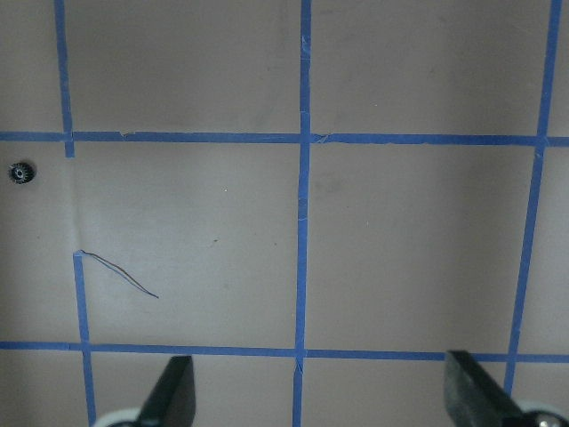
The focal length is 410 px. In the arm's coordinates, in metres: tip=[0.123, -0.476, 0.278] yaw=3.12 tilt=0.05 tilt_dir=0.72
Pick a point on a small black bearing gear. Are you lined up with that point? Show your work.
Small black bearing gear: pixel (20, 173)
Going straight down, the gripper lands at: (309, 233)
Error right in the picture ≈ -0.303 m
Error up in the picture ≈ 0.070 m
Picture right, in the arm's axes = (cos(yaw), sin(yaw)) = (cos(3.12), sin(3.12)) = (-1.000, 0.022)
Picture up, in the arm's axes = (-sin(yaw), cos(yaw)) = (-0.022, -1.000)
Move = error right × picture right + error up × picture up = -0.303 × (-1.000, 0.022) + 0.070 × (-0.022, -1.000) = (0.301, -0.077) m
New position = tip + move = (0.123, -0.476) + (0.301, -0.077) = (0.424, -0.553) m
Distance to move = √(0.301² + (-0.077)²) = 0.311 m
Lined up (within 0.02 m)? 0.311 ≥ 0.02, so no
